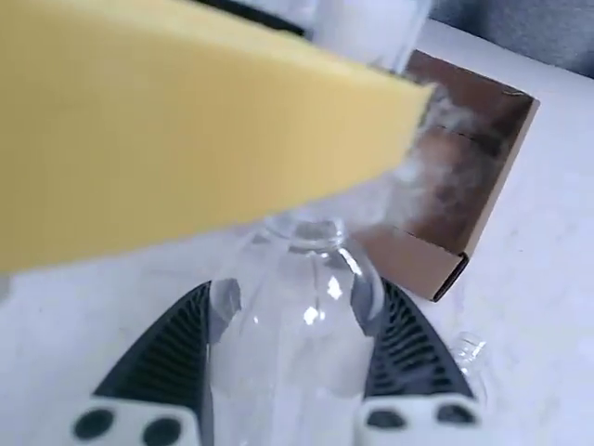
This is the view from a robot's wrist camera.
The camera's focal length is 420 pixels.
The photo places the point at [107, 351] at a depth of 224 mm.
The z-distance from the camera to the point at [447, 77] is 322 mm.
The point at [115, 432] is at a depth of 70 mm.
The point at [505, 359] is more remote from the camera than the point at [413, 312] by 132 mm.
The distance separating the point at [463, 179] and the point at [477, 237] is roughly 99 mm.
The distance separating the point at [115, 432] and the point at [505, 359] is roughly 228 mm.
